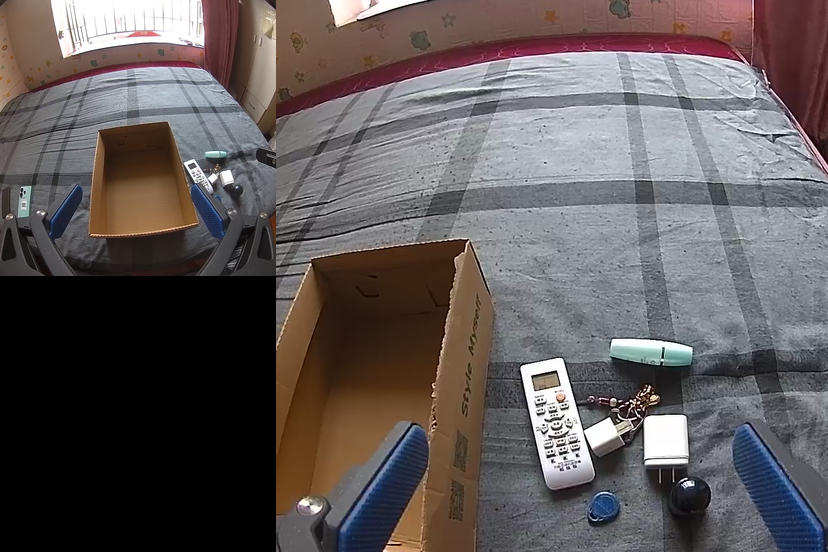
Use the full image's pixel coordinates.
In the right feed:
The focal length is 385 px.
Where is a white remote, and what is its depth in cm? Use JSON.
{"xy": [556, 422], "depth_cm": 36.3}
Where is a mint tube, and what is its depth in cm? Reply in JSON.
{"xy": [651, 352], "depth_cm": 39.7}
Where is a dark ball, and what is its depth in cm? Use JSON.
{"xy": [690, 497], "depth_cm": 29.8}
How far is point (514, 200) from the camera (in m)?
0.556
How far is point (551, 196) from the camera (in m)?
0.557
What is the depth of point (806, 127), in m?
1.065
